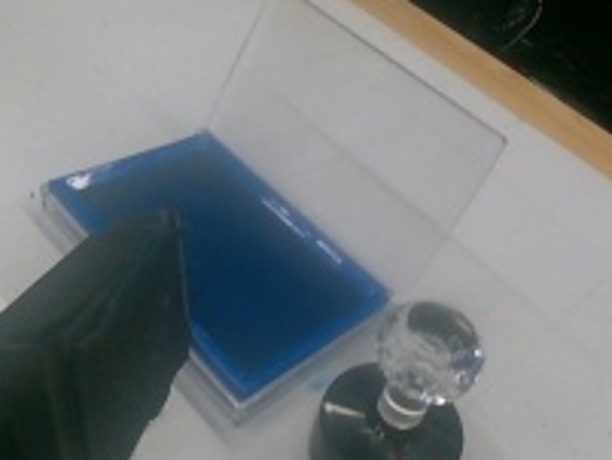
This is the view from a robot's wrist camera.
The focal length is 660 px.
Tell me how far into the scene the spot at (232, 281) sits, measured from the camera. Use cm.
27.6 centimeters.
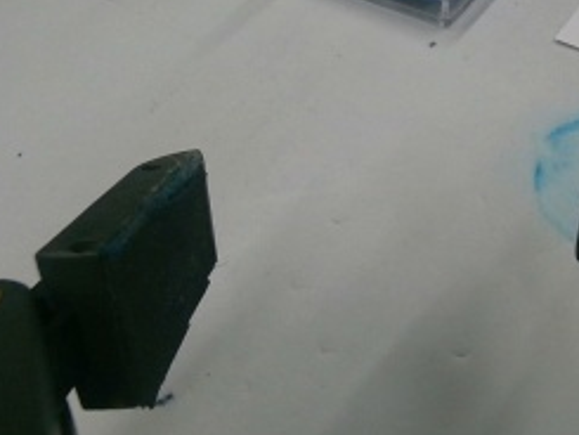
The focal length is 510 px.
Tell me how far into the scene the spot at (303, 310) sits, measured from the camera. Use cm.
14.9 centimeters.
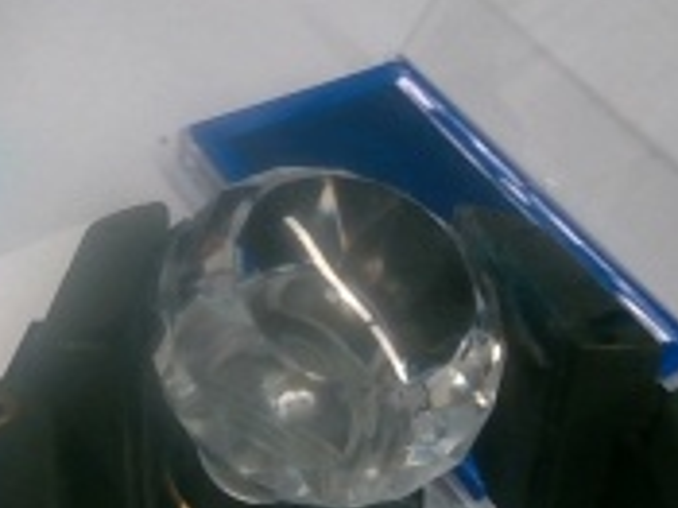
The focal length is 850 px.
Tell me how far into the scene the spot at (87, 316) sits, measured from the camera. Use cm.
7.9 centimeters.
